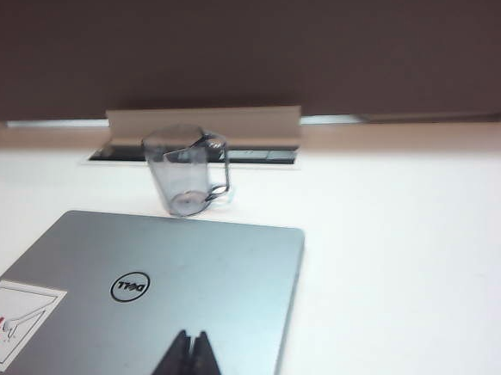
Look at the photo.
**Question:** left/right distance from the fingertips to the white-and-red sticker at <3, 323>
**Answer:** 215 mm to the left

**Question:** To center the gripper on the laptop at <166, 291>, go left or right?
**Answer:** Left

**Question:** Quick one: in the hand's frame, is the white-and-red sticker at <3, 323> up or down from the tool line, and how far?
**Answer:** 224 mm down

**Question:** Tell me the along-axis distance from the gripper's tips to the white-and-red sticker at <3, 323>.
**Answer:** Around 193 mm

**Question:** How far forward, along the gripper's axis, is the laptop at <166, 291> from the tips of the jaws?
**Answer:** Around 216 mm

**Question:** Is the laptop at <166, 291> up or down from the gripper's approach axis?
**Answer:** Down

